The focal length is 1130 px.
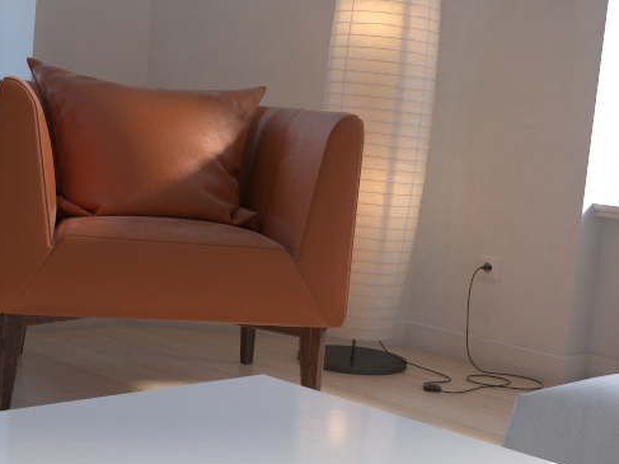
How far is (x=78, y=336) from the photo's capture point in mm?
3711

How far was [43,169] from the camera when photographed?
261cm

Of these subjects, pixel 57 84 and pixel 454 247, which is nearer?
pixel 57 84

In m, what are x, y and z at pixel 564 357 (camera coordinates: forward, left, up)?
(3.59, -0.83, -0.41)

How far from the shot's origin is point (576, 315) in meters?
3.62

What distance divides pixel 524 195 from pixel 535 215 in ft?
0.27

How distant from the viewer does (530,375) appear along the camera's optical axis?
3673 mm

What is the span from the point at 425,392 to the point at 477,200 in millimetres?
797

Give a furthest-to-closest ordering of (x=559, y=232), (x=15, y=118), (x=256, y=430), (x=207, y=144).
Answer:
1. (x=559, y=232)
2. (x=207, y=144)
3. (x=15, y=118)
4. (x=256, y=430)

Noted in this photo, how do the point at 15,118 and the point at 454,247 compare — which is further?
the point at 454,247

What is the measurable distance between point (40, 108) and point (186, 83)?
131cm

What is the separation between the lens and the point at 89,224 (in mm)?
2759

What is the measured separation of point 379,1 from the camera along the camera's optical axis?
3418mm

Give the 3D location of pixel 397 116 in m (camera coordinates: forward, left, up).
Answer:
(3.45, -0.27, 0.35)

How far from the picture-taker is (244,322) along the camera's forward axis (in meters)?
2.77

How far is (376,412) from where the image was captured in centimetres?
126

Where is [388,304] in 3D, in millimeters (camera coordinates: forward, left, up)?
(3562, -251, -230)

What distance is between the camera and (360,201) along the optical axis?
3.47 meters

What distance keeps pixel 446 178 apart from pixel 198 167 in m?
1.19

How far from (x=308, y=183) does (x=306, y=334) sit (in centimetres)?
38

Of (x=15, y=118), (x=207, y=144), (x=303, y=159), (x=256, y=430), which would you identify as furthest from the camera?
(x=207, y=144)

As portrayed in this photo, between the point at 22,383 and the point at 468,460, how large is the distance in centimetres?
215

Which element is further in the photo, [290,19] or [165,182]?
[290,19]
